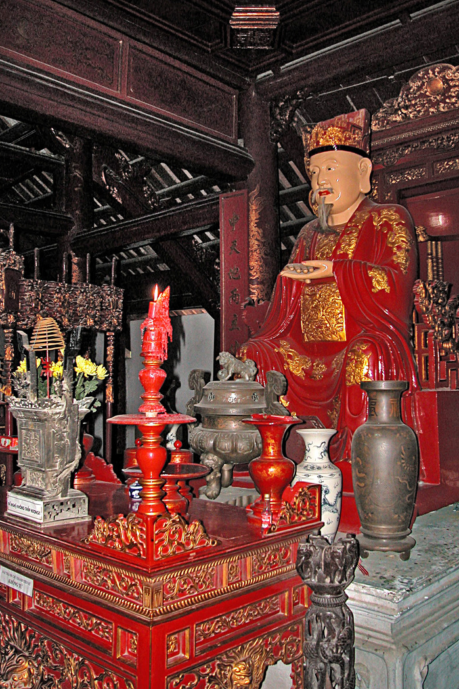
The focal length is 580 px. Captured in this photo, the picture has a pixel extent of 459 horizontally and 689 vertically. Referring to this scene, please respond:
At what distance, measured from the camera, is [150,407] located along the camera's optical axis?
1.63 meters

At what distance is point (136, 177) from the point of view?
6.32 metres

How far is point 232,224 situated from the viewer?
4.19 metres

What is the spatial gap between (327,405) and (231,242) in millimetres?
1558

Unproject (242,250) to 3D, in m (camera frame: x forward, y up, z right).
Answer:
(4.17, 0.67, 0.09)

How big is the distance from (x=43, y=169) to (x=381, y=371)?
4.87 meters

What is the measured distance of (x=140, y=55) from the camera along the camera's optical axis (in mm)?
3477

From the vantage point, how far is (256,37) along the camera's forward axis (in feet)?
12.1

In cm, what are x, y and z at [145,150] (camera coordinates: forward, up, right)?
(351, 117, -51)

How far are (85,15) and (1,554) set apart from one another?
110 inches

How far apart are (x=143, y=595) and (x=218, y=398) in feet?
4.46

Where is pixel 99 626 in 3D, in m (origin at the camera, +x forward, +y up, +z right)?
(1.58, -0.77, -0.36)

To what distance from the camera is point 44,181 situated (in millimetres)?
8024

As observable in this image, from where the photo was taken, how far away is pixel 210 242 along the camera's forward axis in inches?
291

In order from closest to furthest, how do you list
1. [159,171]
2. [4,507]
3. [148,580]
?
[148,580]
[4,507]
[159,171]

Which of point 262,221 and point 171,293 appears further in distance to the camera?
point 171,293

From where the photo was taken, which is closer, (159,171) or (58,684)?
(58,684)

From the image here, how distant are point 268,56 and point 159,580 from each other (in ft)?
11.8

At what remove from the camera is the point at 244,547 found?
5.44 ft

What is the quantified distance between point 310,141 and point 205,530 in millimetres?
2654

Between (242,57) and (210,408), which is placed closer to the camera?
(210,408)

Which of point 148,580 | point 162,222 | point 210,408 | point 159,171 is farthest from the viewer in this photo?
point 159,171

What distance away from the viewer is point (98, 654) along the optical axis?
1.55m
